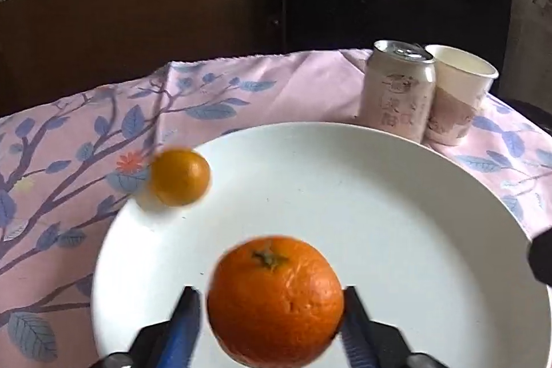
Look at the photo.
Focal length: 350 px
In a selfie-style mirrored version of this photo, is the paper cup on the left side? Yes.
Reading the image from its right edge, does the paper cup come later than the smaller orange fruit at pixel x=179, y=174? No.
With col = int(2 * x / width), which index would the smaller orange fruit at pixel x=179, y=174 get, column 0 or column 1? Column 0.
